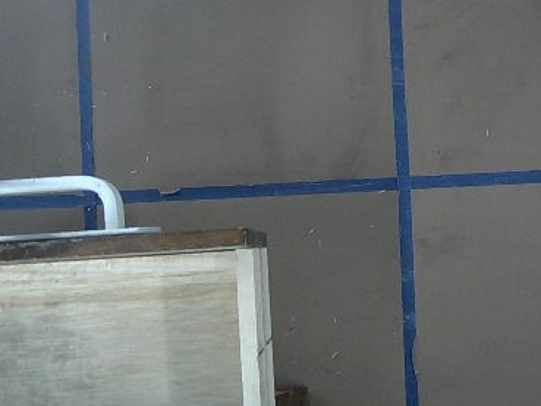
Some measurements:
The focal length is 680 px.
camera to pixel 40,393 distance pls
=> 35.8 cm
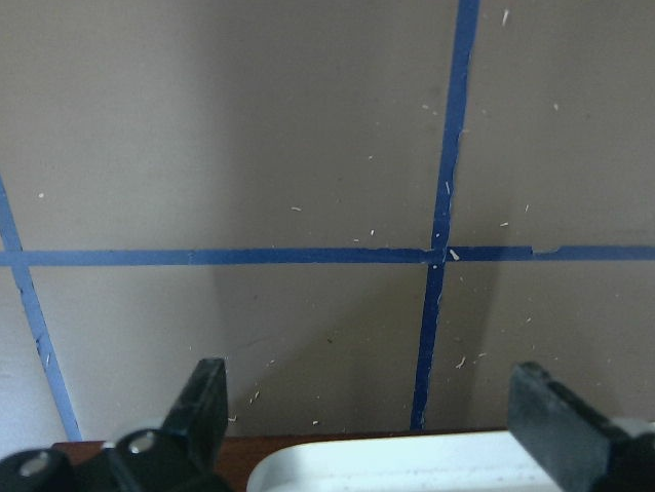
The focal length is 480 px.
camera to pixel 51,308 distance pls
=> 28.8 cm
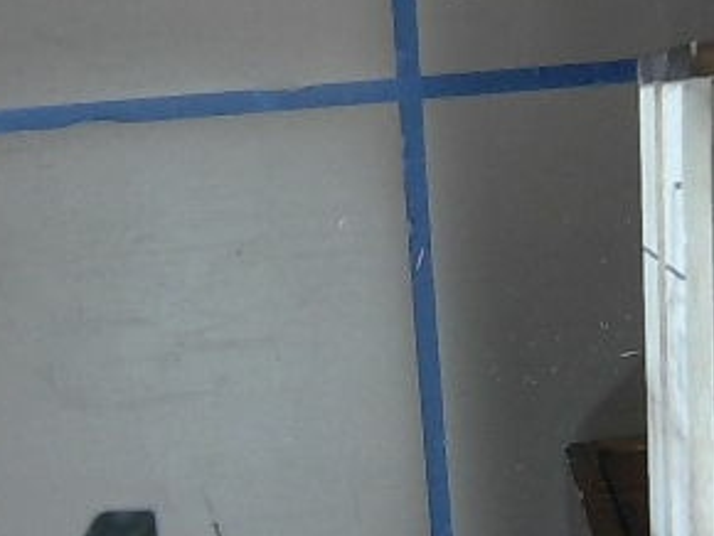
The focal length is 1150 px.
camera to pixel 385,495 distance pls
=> 52.2 cm
